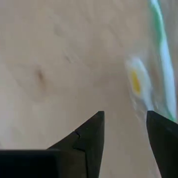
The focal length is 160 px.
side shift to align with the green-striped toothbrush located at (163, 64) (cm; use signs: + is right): 3.5
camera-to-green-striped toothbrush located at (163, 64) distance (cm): 13.2
